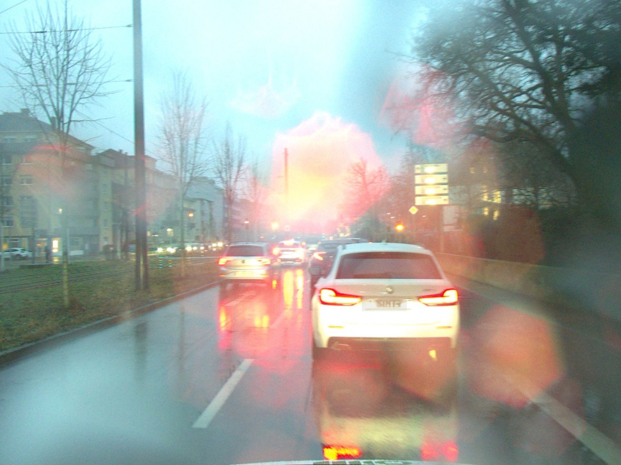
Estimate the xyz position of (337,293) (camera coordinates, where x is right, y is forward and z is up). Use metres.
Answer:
(0.31, 7.17, -0.67)

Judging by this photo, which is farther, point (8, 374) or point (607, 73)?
point (607, 73)

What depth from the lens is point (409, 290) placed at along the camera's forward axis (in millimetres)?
7111

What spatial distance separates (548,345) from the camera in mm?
14316

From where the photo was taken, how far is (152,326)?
1013 centimetres

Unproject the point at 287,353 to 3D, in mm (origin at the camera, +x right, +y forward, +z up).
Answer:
(-266, 7095, -1309)

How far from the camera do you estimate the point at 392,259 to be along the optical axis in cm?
718

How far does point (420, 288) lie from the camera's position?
7.09 m

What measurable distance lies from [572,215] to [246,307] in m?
9.84

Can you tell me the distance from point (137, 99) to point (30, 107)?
554 cm

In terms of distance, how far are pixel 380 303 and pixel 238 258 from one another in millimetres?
12537

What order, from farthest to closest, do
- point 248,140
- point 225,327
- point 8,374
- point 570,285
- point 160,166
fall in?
point 248,140, point 160,166, point 225,327, point 570,285, point 8,374

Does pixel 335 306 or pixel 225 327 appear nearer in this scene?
pixel 335 306

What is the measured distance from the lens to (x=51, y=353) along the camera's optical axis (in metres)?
8.78

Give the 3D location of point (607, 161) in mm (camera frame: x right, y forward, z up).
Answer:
(6294, 13071, 1435)

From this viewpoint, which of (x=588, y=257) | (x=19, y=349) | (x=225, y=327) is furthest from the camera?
(x=225, y=327)

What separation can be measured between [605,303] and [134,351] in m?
8.23

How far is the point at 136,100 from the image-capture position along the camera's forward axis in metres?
18.1

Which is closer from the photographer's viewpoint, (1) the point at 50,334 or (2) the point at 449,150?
(1) the point at 50,334

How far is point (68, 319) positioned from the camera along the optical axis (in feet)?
38.8

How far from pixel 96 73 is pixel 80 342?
611 cm

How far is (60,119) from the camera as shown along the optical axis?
13136 mm

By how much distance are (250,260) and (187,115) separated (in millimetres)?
6915
